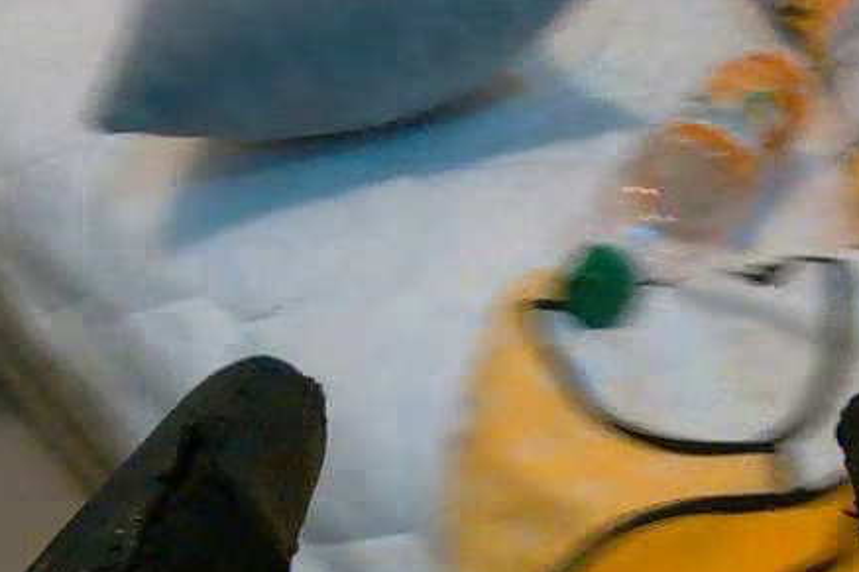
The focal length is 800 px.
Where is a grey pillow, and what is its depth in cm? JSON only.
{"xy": [319, 0], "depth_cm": 37.9}
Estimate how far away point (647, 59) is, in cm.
52.5
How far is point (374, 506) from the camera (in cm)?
31.1
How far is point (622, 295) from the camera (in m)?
0.30
